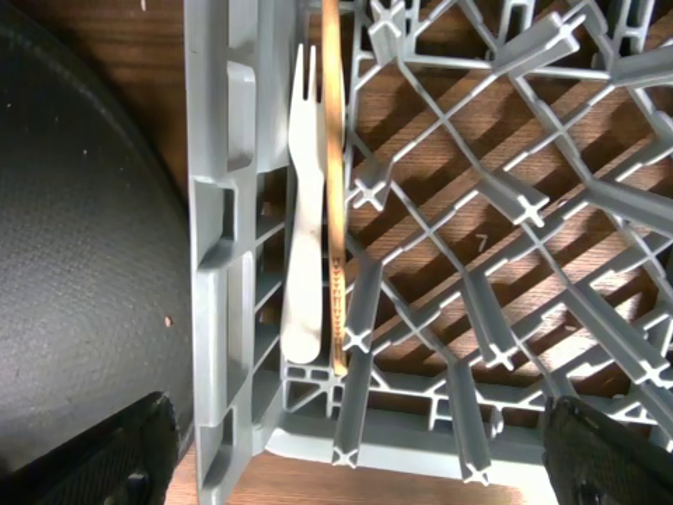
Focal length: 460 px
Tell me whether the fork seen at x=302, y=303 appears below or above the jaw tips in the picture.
Above.

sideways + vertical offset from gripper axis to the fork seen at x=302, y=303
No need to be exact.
3 cm to the left, 6 cm down.

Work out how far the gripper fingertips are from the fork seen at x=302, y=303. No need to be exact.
15 cm.

